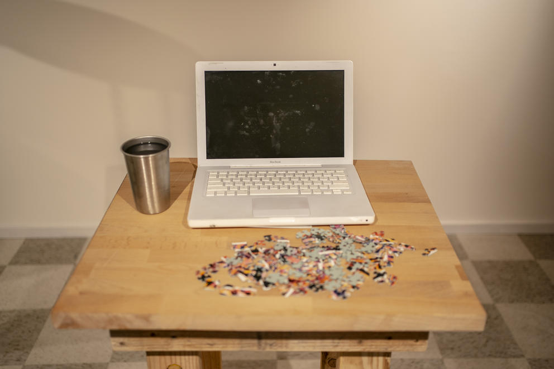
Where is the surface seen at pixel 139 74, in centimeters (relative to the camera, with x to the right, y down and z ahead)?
(-50, -40, 180)

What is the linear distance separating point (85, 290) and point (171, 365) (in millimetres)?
273

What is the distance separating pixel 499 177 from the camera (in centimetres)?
208

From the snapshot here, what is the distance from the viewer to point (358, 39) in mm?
1741

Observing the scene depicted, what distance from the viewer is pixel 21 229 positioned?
2.16 m

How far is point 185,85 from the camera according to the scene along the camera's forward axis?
1.82 m

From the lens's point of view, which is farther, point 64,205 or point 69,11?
point 64,205

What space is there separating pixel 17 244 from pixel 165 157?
1333 mm

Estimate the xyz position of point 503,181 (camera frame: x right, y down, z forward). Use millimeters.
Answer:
(965, -12, 2094)

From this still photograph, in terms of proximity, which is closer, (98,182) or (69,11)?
(69,11)

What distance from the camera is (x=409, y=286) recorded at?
39.3 inches

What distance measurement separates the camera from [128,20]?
1712 mm

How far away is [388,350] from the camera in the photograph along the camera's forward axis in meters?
1.03

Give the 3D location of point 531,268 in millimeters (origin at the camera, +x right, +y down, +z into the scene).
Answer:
(1073, 353, 2068)

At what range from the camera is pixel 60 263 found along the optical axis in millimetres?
2074

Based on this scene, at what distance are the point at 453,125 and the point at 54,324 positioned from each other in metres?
1.58

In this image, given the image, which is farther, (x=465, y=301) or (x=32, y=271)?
(x=32, y=271)

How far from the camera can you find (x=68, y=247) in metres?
2.14

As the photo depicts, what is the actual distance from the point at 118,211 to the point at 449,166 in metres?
1.37

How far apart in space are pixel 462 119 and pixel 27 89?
1671 mm

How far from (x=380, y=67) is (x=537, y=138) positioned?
2.47 feet

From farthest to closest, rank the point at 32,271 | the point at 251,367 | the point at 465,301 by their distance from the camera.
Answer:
the point at 32,271 > the point at 251,367 > the point at 465,301

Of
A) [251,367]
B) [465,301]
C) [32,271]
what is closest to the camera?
[465,301]
